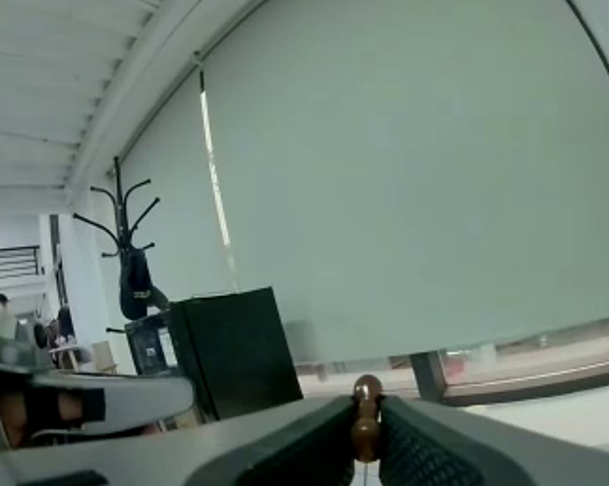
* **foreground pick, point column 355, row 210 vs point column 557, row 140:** point column 557, row 140
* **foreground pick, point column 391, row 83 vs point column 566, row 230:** point column 566, row 230
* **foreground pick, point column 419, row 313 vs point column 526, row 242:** point column 526, row 242
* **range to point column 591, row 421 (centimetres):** 46
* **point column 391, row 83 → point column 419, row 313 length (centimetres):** 84
